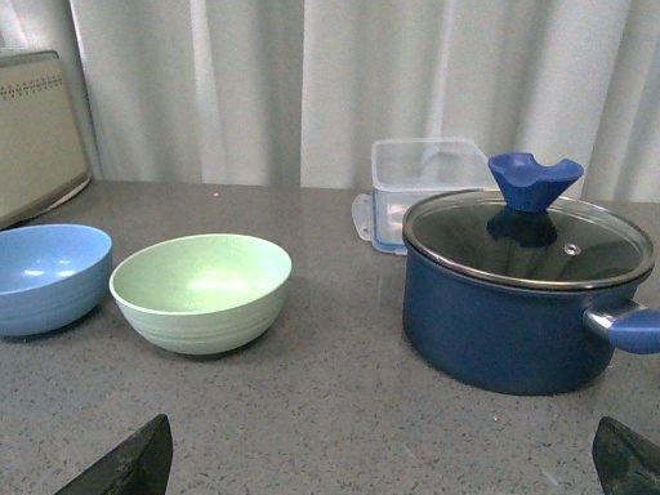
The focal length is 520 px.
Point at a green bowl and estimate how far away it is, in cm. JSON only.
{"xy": [196, 294], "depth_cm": 44.0}
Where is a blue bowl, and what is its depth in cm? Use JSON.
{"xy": [8, 281], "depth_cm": 45.3}
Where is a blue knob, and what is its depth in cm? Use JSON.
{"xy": [531, 186], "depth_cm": 32.8}
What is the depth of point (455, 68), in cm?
64.5
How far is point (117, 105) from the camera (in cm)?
71.7
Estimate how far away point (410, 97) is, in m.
0.685
